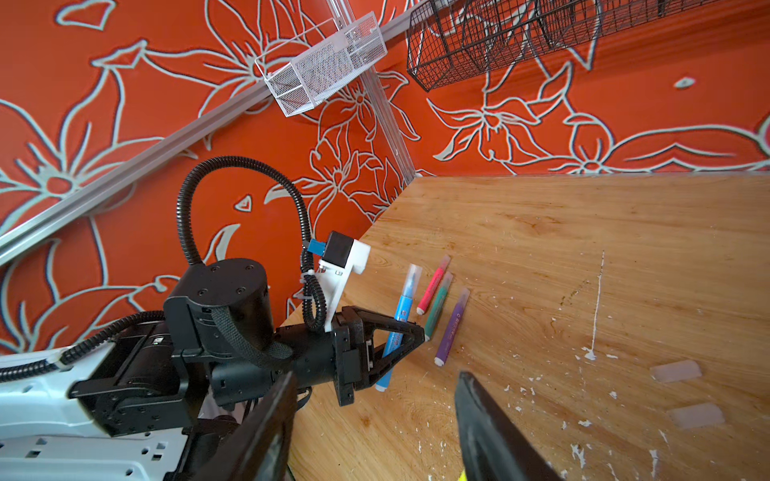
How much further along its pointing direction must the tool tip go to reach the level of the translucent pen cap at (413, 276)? I'd say 0.213m.
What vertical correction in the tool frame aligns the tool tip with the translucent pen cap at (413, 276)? The up/down offset of the translucent pen cap at (413, 276) from the tool axis, in gripper coordinates, is 0.108m down.
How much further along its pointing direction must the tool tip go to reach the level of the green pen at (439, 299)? I'd say 0.321m.
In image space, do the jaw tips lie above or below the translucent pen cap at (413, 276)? The jaw tips appear below the translucent pen cap at (413, 276) in the picture.
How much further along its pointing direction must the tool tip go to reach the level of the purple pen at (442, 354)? I'd say 0.225m.
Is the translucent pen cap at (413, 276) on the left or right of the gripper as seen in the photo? Right!
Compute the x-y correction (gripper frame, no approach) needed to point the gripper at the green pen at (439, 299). In the gripper's own frame, pointing the fingers straight at the green pen at (439, 299) calls for a shift of 0.120m right and 0.233m down.
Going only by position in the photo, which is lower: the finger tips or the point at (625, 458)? In the photo, the point at (625, 458) appears lower than the finger tips.
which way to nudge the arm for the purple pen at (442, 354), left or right Right, no doubt.
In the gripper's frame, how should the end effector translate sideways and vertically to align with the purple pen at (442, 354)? In the tool frame, pointing the fingers straight at the purple pen at (442, 354) calls for a shift of 0.105m right and 0.253m down.
